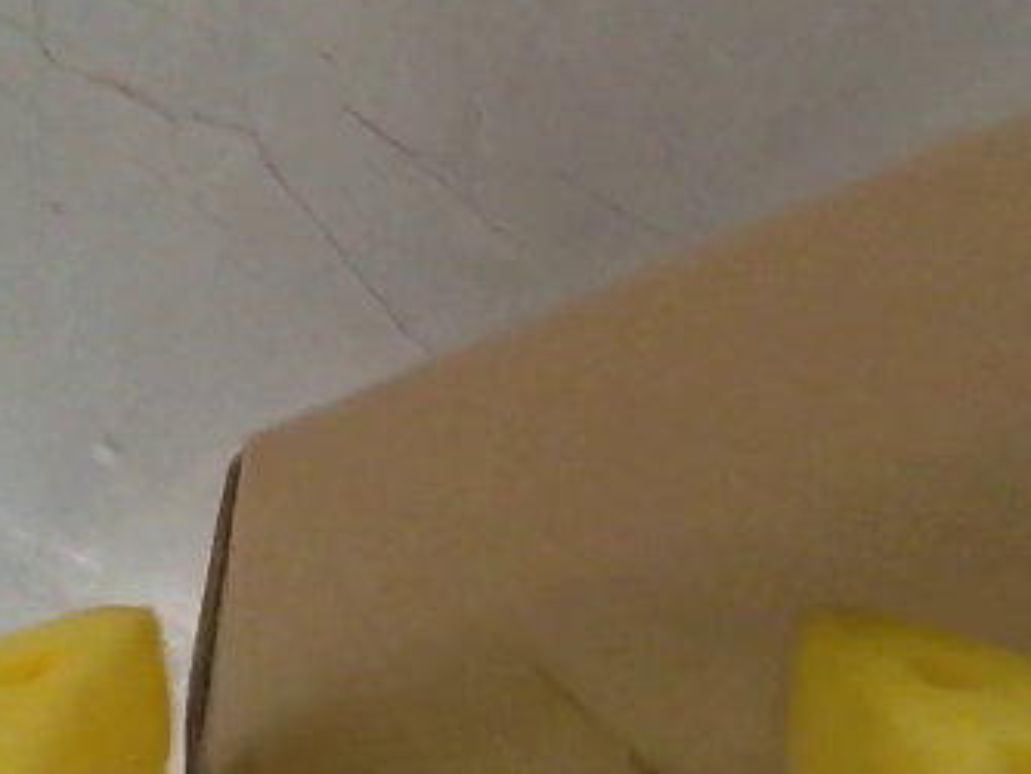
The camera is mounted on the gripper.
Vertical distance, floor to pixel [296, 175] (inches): 0.0
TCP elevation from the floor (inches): 4.8
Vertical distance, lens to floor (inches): 7.9
